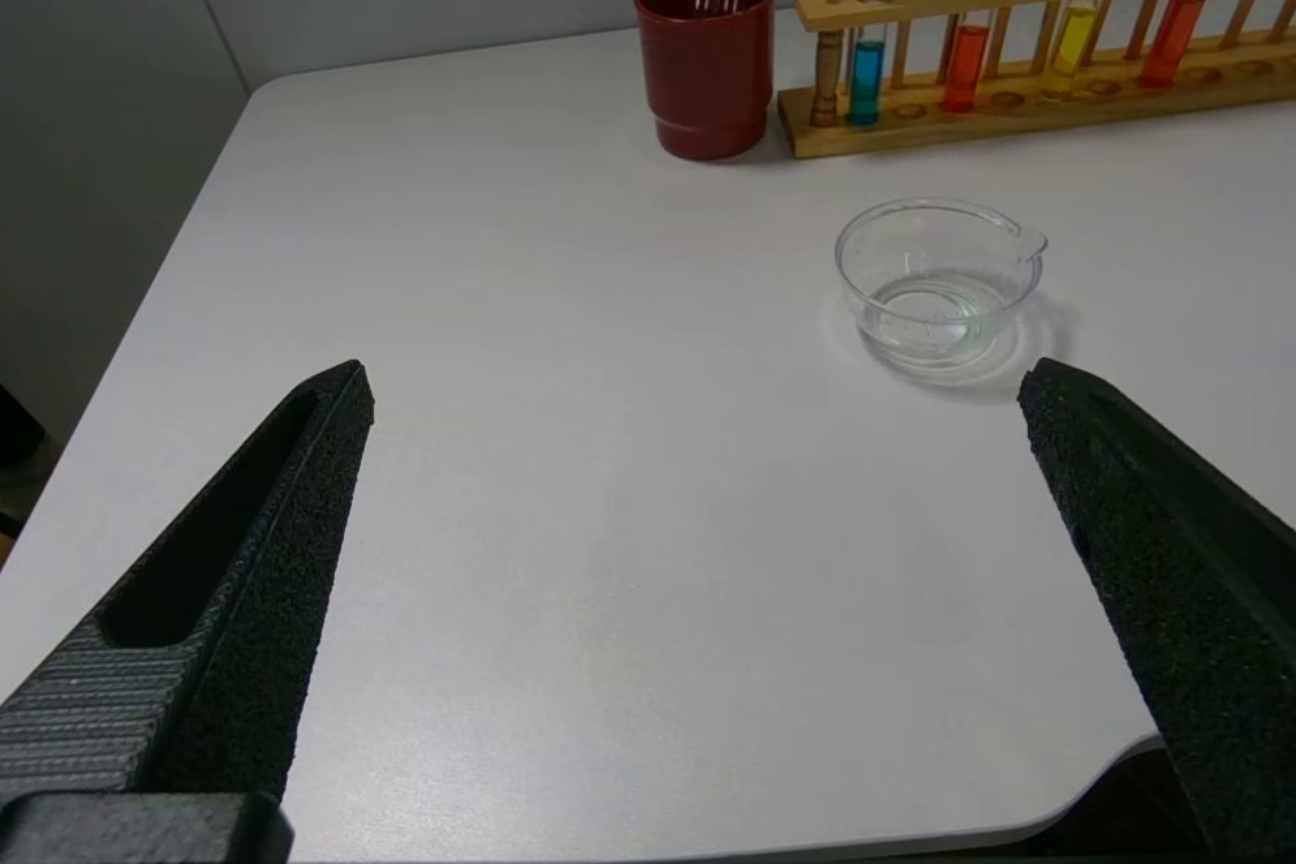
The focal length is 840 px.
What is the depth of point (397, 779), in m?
0.283
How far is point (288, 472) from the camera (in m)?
0.096
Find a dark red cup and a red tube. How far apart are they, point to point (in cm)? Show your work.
Dark red cup: pixel (704, 51), depth ≈ 46.4 cm
Red tube: pixel (971, 35), depth ≈ 46.7 cm
Difference in the image plane ≈ 15.0 cm
Depth difference = 46.7 - 46.4 = 0.3 cm
Straight-line distance = √(difference in the image plane² + depth difference²) = √(15.0² + 0.3²) = 15.0 cm
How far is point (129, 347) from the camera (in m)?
0.461
